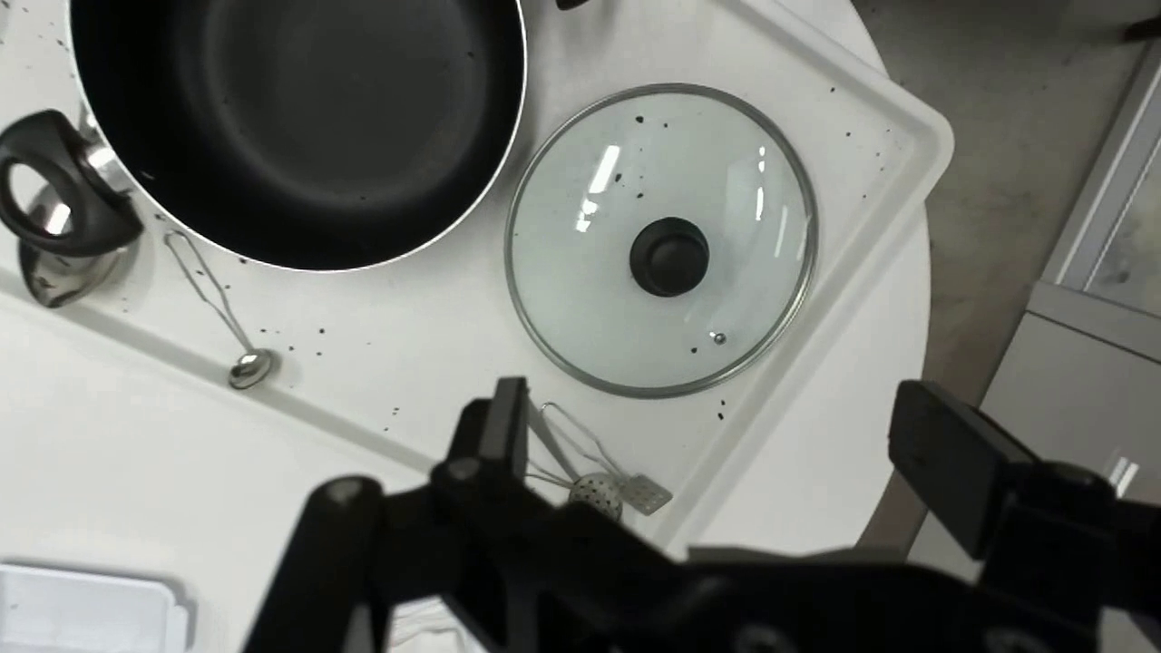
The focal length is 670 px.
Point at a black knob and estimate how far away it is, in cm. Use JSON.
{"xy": [671, 248], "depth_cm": 47.9}
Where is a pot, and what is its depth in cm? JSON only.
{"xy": [308, 119], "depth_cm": 47.9}
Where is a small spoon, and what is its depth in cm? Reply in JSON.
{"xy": [256, 364], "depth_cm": 52.6}
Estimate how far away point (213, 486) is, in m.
0.564
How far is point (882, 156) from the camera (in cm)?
52.1
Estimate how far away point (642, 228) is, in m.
0.523
